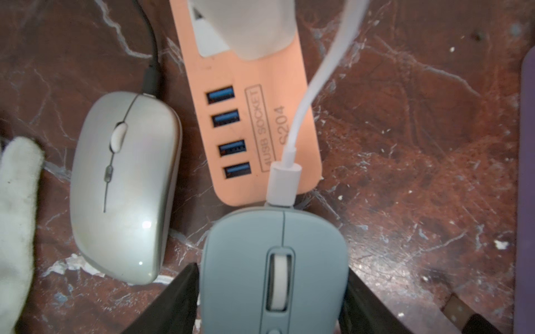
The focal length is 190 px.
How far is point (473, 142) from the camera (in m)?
0.098
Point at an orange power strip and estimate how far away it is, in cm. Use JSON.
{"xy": [254, 130], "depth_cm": 8.0}
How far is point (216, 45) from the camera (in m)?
0.077
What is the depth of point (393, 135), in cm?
10.2
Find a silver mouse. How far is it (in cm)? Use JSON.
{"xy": [124, 184], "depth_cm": 9.8}
